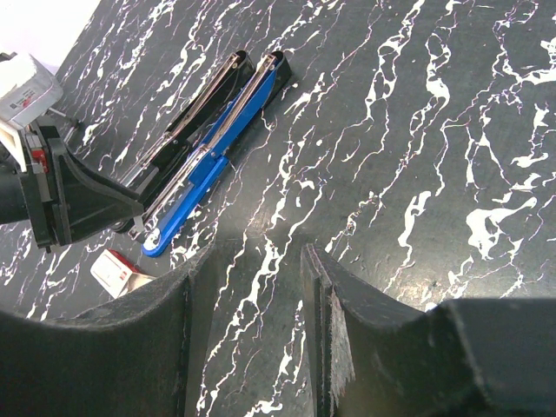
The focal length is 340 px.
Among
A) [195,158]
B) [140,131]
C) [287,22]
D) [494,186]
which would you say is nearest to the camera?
[494,186]

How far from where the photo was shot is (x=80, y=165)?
0.319 m

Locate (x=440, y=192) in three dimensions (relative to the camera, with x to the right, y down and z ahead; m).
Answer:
(0.136, -0.016, 0.287)

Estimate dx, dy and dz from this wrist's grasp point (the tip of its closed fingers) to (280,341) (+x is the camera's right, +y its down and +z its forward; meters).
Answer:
(0.009, 0.101, 0.158)

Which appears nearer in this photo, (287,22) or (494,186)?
(494,186)

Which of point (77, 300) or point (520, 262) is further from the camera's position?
point (77, 300)

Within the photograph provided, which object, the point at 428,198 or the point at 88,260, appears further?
the point at 88,260

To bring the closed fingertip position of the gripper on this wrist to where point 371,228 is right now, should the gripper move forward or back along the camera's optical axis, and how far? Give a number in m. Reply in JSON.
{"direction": "forward", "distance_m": 0.155}

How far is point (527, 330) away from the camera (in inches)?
1.28

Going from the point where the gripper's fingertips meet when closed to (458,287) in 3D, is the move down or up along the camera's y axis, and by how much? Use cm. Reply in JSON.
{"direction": "down", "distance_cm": 4.0}

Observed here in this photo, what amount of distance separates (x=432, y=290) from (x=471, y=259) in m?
0.038

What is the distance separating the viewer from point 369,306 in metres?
0.078

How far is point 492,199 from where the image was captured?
0.875 ft

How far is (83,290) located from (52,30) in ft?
2.047

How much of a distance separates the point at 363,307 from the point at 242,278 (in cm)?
28.0

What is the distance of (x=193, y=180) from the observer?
394 millimetres

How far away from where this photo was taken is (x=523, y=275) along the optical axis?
0.791ft

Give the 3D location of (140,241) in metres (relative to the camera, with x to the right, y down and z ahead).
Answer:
(-0.162, 0.034, 0.400)

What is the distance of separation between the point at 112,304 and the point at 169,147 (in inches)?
15.04

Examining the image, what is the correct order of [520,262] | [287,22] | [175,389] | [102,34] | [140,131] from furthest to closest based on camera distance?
[102,34] > [140,131] > [287,22] > [520,262] > [175,389]

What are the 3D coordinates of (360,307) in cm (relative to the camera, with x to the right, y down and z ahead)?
(1.9, 2.2, 7.7)

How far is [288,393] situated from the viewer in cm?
28.9

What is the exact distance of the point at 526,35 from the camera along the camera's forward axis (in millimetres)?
298

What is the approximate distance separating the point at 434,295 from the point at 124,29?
717 mm

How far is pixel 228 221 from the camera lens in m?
0.381

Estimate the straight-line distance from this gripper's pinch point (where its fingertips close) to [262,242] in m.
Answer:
0.203

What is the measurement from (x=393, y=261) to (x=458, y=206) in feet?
0.225
